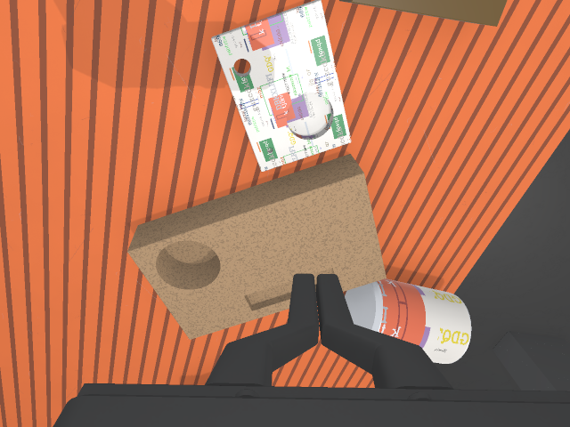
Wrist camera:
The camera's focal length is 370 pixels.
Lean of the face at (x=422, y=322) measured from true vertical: 48 degrees
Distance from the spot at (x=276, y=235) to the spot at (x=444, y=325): 0.189 metres
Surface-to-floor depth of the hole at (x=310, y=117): 0.009 metres
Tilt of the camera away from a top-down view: 32 degrees
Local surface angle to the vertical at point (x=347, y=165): 0 degrees
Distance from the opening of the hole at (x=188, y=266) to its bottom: 0.036 metres
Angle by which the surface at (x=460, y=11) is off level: 0 degrees
